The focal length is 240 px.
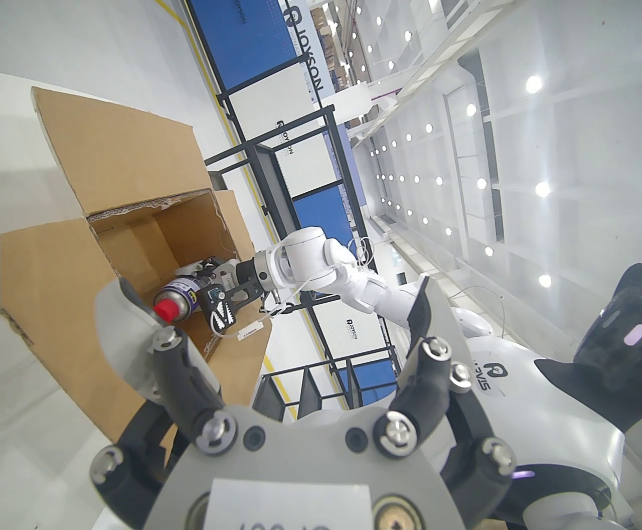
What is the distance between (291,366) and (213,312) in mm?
2688

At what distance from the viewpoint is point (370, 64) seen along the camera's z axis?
486.5cm

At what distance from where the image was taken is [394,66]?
15.008 feet

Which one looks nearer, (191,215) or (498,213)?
(191,215)

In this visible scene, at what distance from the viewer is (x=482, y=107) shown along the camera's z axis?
391.4 centimetres

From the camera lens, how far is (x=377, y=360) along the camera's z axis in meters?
3.50

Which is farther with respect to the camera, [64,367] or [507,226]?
[507,226]

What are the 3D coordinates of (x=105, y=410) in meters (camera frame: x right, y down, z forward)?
(-0.156, 0.109, 0.174)

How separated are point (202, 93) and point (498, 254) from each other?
18.380 feet

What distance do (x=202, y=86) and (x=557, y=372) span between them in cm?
337.3

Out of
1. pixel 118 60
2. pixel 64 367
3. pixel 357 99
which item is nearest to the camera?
pixel 64 367

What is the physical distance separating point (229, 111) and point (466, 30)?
12.239 ft

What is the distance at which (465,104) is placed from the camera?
4118 millimetres

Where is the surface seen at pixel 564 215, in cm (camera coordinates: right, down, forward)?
(394.4, -82.4, 339.3)

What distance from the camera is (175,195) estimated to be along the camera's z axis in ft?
1.24

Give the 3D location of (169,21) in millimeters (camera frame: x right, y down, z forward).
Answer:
(-1339, -2417, 2117)

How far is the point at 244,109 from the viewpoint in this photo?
109.79 inches

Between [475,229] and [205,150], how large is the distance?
5230mm

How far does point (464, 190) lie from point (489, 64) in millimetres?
2130

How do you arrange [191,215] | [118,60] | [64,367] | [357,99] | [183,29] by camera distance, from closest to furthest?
[64,367] < [191,215] < [118,60] < [183,29] < [357,99]

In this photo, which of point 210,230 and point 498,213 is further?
point 498,213

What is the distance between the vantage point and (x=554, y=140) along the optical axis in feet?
10.31

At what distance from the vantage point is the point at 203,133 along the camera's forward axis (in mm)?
2258
